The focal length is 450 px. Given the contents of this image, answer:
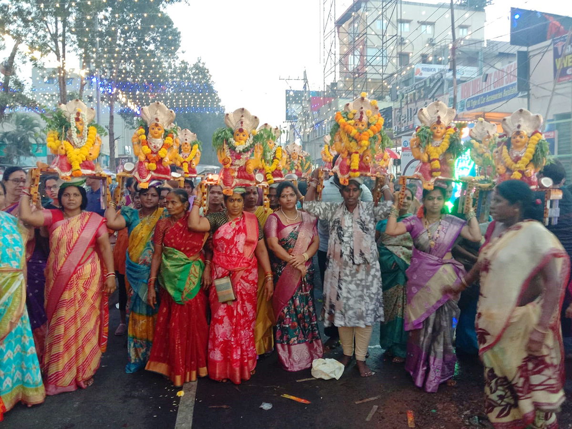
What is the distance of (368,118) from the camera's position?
4.27 metres

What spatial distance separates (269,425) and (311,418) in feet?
1.10

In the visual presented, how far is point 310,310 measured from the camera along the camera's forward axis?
4496 millimetres

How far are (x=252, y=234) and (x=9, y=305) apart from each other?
2.02 m

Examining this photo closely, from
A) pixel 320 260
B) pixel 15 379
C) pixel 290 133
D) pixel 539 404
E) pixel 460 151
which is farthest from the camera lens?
pixel 290 133

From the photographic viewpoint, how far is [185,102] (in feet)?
79.6

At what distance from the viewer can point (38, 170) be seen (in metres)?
3.85

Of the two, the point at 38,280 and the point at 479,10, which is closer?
the point at 38,280

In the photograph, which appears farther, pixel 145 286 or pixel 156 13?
pixel 156 13

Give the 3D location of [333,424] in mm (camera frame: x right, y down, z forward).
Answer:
(360, 1580, 3383)

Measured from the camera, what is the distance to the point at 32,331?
3984mm

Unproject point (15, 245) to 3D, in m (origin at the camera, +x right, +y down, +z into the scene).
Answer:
(-2.10, 0.24, 3.50)

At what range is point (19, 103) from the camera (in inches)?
627

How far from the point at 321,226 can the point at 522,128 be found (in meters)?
2.44

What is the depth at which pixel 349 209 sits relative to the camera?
14.4 feet

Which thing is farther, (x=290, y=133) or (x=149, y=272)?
(x=290, y=133)

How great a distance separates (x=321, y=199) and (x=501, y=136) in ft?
6.67

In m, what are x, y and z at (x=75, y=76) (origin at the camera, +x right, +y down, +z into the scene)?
(-11.49, -7.49, 24.53)

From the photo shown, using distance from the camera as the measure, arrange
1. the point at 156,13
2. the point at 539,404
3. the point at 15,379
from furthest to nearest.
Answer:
1. the point at 156,13
2. the point at 15,379
3. the point at 539,404

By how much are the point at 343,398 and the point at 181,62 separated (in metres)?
24.2

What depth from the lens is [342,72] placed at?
2530cm

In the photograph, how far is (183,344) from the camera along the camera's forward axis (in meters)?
4.05

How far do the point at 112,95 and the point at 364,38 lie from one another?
19.3 metres
